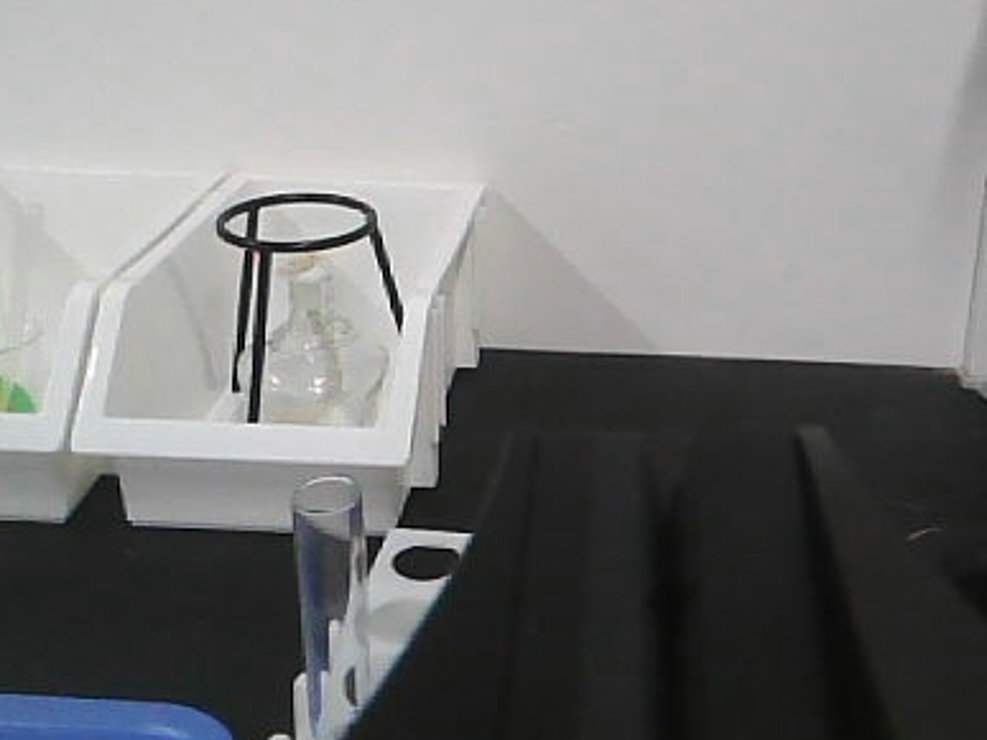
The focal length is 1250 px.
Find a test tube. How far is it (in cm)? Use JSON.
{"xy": [330, 514], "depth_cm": 32.5}
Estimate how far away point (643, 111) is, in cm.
76.7
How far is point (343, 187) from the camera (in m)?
0.775
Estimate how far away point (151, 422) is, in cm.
58.0
